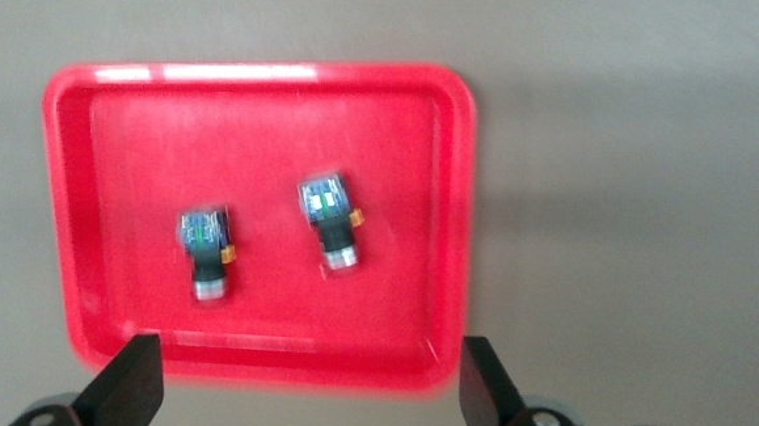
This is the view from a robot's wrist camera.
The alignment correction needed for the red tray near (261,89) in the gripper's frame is 5.5 cm to the left and 10.8 cm up.
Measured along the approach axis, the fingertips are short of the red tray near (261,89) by 24.8 cm.
